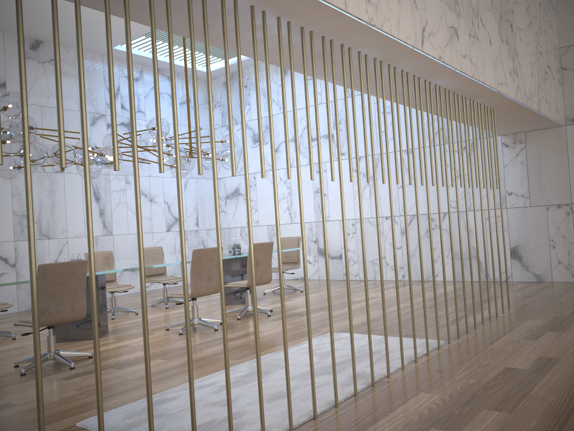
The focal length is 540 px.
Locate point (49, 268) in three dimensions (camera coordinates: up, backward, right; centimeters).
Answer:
(-49, -494, -217)

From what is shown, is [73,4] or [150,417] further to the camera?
[73,4]

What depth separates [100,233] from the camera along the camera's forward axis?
35.7 ft

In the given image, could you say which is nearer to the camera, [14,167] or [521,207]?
[14,167]

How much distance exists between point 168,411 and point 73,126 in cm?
836

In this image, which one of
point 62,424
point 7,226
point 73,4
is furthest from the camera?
point 7,226

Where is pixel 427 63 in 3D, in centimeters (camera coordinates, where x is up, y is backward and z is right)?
(130, -461, 121)

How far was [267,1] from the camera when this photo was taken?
313 centimetres

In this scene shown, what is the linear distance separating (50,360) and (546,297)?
6.15 meters

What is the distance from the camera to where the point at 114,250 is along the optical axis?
1110 cm

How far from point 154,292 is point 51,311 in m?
6.38

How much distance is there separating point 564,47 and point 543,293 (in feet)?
13.0

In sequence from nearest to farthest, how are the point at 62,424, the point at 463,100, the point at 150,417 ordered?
the point at 150,417 < the point at 62,424 < the point at 463,100

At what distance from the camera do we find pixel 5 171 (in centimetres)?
636

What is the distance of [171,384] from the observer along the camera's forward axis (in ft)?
14.0

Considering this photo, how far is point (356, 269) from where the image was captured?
10993 millimetres

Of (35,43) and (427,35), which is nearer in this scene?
(427,35)

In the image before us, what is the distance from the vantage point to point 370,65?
4539 millimetres

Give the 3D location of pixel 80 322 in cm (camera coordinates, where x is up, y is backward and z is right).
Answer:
(-126, -638, -245)

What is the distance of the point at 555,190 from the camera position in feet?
28.4

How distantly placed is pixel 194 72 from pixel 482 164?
170 inches

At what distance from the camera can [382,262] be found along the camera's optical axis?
10.6m

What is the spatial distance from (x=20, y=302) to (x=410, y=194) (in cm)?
738
